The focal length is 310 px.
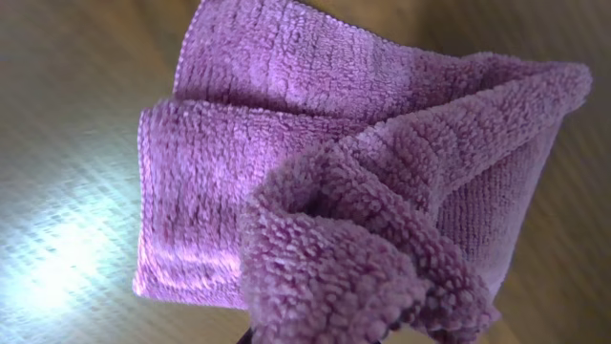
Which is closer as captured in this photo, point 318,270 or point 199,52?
point 318,270

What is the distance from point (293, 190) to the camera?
8.8 centimetres

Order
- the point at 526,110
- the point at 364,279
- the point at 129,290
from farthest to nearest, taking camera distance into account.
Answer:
1. the point at 129,290
2. the point at 526,110
3. the point at 364,279

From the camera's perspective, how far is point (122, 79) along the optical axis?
11.5cm

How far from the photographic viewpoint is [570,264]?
0.559ft

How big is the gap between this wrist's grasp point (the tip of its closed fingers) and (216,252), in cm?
3.7

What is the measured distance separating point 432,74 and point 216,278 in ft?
0.39

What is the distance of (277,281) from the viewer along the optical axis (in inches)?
2.79

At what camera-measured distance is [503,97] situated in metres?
0.10

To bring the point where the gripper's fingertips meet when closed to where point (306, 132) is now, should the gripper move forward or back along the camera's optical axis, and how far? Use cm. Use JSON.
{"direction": "forward", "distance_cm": 2.0}

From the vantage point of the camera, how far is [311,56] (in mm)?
118

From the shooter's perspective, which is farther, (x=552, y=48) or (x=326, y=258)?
(x=552, y=48)

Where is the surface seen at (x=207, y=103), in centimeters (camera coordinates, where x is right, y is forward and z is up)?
(-3.4, 11.2, 2.4)

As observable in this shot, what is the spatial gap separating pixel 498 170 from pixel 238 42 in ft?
0.37

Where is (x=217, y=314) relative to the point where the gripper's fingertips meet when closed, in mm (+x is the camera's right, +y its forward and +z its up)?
(-39, 46, -31)

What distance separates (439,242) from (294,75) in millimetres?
77

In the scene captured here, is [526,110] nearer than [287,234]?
No

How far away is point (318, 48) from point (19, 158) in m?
0.12

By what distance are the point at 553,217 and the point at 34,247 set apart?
0.795 feet

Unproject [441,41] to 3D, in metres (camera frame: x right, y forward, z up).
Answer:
(0.060, 0.132, 0.055)

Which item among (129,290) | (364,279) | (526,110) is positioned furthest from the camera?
(129,290)

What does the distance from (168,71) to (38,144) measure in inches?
2.19

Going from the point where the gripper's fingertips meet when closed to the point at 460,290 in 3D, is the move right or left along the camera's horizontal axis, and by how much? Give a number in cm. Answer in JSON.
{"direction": "right", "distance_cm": 3.9}

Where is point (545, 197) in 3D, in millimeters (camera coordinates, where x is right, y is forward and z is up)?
(125, 158, -14)

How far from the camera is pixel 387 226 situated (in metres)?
0.08

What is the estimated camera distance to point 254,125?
11.3 cm

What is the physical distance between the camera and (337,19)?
0.12m
